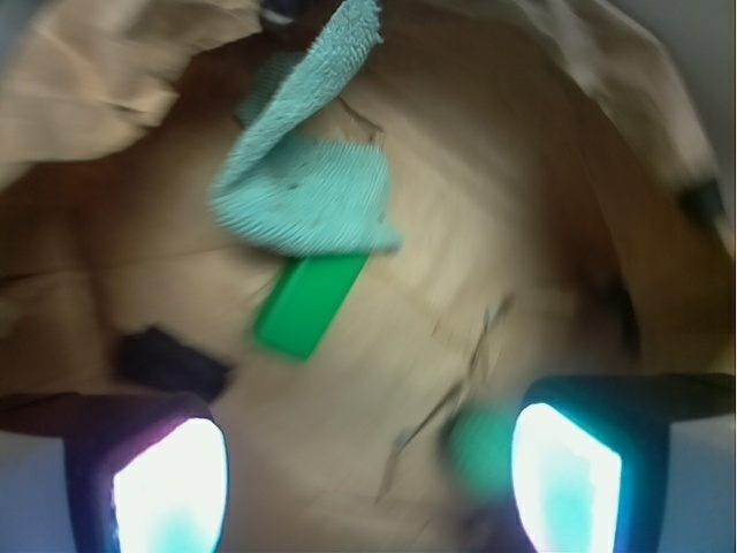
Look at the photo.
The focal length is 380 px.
(1) What's the depth of the spot at (721, 251) in this frame? Give it in cm. Round it. Tell me briefly.
Solution: About 11 cm.
(2) Report the depth value at the spot at (135, 148). Give it in cm. Round it. Tell me briefly.
Solution: Around 17 cm.
(3) Along the viewing direction, how far away is the spot at (16, 66)? Give it in cm. Round it. Tell me briefly.
Solution: 8 cm.
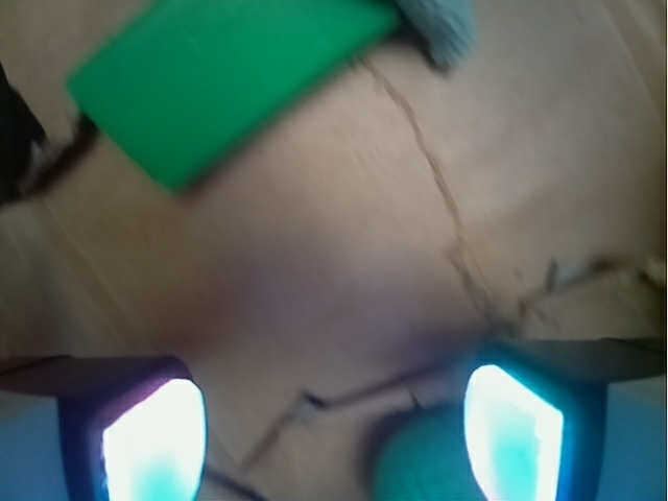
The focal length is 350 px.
(4) What's the depth of the spot at (438, 354) in this frame? Give it in cm. Round it. Tell me briefly.
Solution: About 9 cm.
(5) Report the depth value at the spot at (206, 396). Give it in cm. Round it. Tell me briefly.
Solution: Around 10 cm.
(6) Along the viewing direction, how far away is the spot at (251, 102)? Give it in cm. Round it. Tell me briefly.
Solution: 7 cm.
